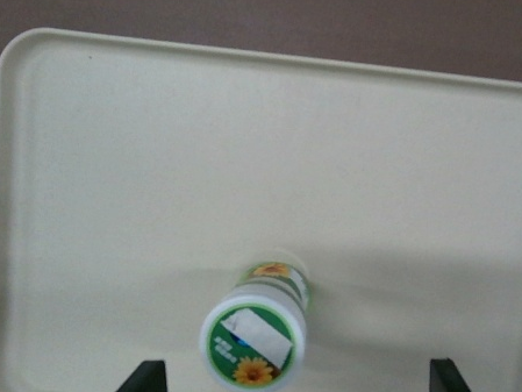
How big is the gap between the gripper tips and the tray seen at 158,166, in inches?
That's about 7.7 inches.
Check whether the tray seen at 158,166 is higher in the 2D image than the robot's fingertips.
Yes.
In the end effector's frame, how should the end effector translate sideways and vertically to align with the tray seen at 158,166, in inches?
It's 4.1 inches left and 2.5 inches up in the gripper's frame.
